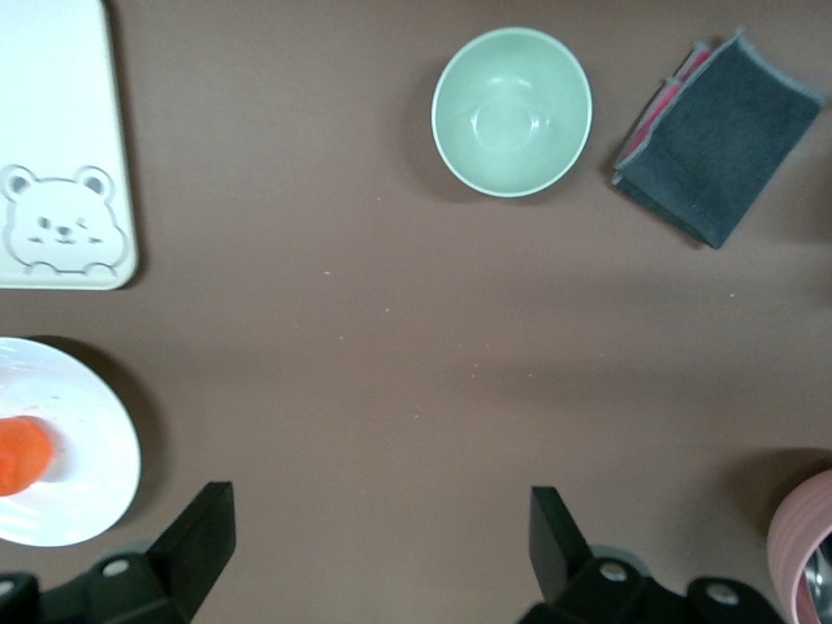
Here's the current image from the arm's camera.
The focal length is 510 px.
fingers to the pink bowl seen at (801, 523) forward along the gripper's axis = 10 in
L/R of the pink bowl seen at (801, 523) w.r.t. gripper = right
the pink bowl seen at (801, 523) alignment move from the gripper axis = right: 14 in; down: 6 in
